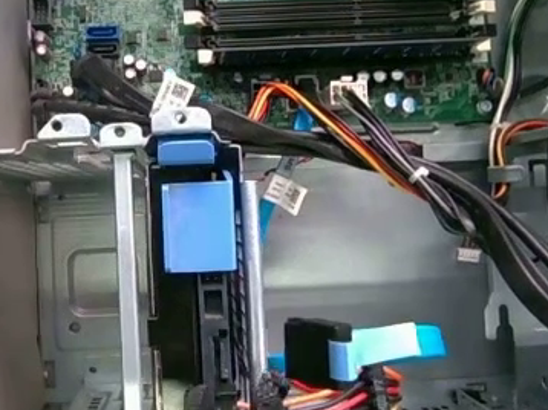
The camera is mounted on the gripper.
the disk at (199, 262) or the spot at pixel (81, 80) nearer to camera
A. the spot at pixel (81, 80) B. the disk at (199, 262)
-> B. the disk at (199, 262)
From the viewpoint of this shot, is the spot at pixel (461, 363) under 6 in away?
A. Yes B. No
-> B. No
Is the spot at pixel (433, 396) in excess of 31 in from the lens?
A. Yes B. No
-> B. No
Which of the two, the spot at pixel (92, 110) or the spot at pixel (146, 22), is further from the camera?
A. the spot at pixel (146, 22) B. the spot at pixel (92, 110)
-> A. the spot at pixel (146, 22)
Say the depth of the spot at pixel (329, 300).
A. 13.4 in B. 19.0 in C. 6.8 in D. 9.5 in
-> A. 13.4 in
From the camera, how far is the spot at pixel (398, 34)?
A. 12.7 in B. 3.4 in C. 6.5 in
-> A. 12.7 in
